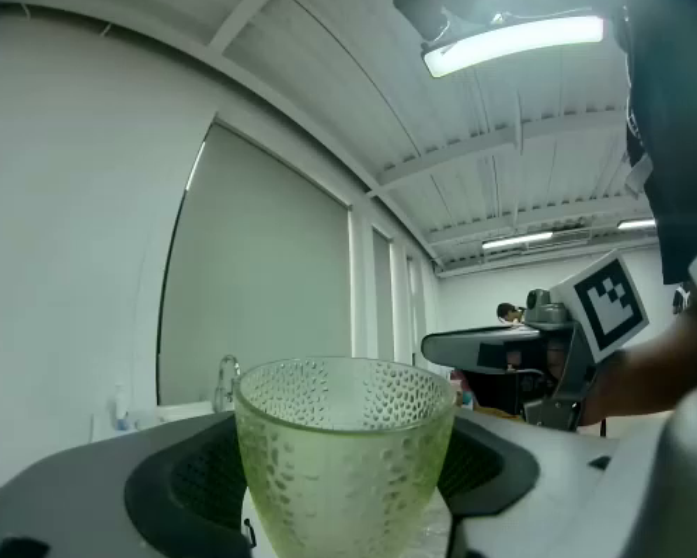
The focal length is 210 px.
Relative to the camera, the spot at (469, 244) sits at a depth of 13 feet.
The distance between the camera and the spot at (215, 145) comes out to 4 feet.
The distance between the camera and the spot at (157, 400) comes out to 2 feet.
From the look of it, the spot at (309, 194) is 6 feet from the camera.
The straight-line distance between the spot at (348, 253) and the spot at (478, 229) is 8 feet.
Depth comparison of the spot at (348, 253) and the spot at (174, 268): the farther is the spot at (348, 253).
